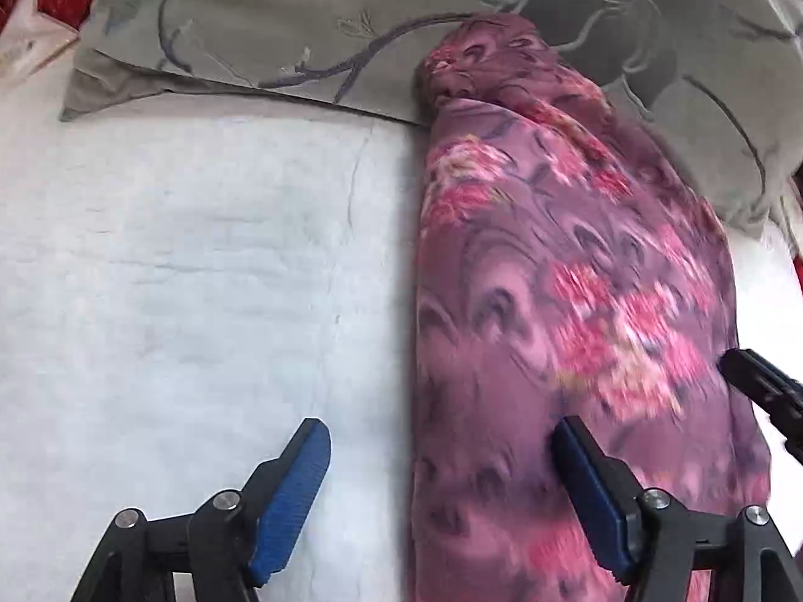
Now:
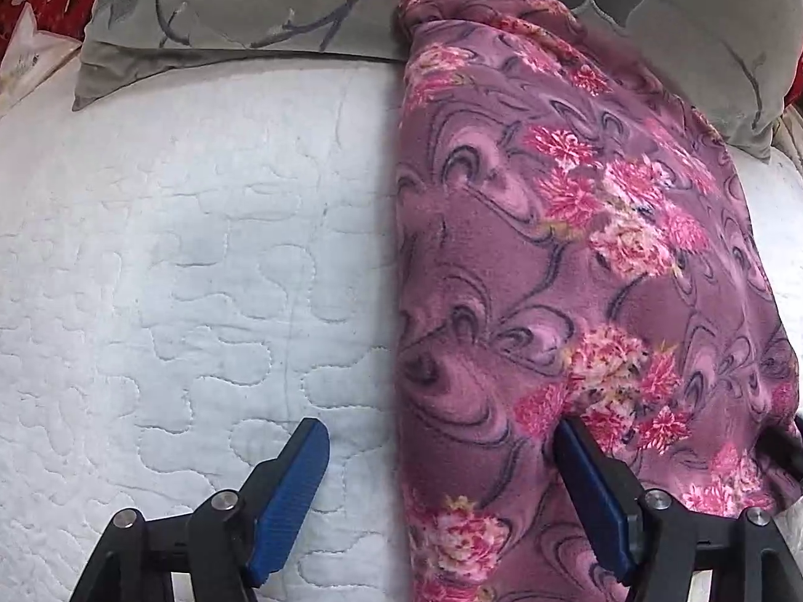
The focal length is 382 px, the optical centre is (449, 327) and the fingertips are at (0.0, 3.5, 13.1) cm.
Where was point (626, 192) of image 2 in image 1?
[636, 332]
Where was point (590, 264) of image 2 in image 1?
[595, 412]
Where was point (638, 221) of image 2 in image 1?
[644, 362]
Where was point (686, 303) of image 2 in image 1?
[681, 431]
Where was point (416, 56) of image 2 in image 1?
[447, 146]
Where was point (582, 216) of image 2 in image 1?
[592, 366]
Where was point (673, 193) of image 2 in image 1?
[679, 322]
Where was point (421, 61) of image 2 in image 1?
[454, 158]
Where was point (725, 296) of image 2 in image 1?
[714, 414]
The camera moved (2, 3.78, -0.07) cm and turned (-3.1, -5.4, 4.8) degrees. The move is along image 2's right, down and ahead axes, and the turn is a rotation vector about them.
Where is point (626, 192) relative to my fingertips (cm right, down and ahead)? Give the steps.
In image 1: (636, 332)
Lens distortion: too large to triangulate
Depth ~ 12.8 cm
Right of the camera ~ 6.8 cm
Down from the camera ~ -5.1 cm
From the fingertips = (right, down, depth) - fingertips = (6.8, -5.1, 12.8) - (0.0, 3.5, 13.1) = (6.8, -8.6, -0.3) cm
Between the fingers? no
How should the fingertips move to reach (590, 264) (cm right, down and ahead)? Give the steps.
In image 1: (595, 412)
Lens distortion: too large to triangulate
Depth ~ 11.2 cm
Right of the camera ~ 4.4 cm
Down from the camera ~ -2.0 cm
From the fingertips = (right, down, depth) - fingertips = (4.4, -2.0, 11.2) - (0.0, 3.5, 13.1) = (4.4, -5.5, -1.9) cm
Between the fingers? no
